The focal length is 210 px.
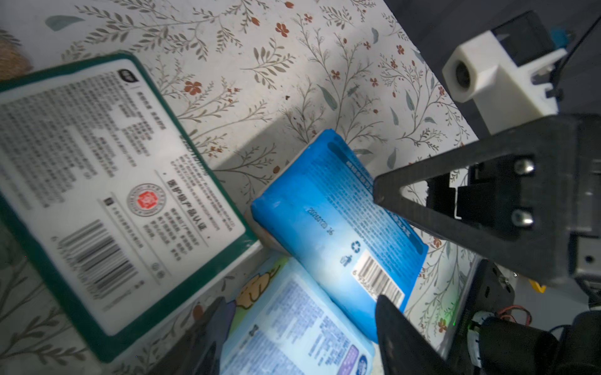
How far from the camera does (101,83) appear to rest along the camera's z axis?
116mm

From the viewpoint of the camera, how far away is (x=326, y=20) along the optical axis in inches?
10.86

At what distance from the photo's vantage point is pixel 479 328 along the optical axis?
249 mm

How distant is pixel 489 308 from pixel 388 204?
0.29 metres

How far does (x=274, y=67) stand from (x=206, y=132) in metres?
0.10

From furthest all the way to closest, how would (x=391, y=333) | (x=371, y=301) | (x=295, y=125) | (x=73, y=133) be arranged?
(x=295, y=125) → (x=371, y=301) → (x=73, y=133) → (x=391, y=333)

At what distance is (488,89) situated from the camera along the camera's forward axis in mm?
141

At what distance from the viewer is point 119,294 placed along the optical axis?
102mm

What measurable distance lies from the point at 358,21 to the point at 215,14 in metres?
0.20

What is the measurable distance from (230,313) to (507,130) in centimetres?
16.5

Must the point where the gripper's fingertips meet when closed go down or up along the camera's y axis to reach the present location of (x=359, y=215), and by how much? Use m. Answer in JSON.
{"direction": "up", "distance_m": 0.031}

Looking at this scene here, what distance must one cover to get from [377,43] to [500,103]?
0.737 ft

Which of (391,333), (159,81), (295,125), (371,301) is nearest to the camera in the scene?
(391,333)

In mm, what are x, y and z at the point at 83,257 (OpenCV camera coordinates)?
(-102, 31, 99)

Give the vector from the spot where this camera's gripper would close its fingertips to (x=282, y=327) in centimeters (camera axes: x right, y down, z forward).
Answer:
(-1.1, 2.6, 2.8)

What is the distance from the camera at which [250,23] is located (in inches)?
8.99

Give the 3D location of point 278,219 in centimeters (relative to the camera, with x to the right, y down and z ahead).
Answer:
(-1.3, 1.9, 13.1)

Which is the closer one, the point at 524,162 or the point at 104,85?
the point at 524,162

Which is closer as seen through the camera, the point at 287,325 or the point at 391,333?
the point at 391,333

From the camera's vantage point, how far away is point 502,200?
93 mm

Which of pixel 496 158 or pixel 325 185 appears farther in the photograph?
pixel 325 185

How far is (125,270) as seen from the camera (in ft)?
0.34

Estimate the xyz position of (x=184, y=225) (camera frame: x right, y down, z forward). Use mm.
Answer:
(-65, 20, 118)

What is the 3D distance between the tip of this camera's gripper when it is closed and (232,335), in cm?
4.8

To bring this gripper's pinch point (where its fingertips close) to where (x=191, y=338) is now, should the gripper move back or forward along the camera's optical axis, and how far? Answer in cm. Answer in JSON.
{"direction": "back", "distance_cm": 2.6}

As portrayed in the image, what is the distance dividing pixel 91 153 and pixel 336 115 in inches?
8.55

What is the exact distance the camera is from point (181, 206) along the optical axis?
0.12 m
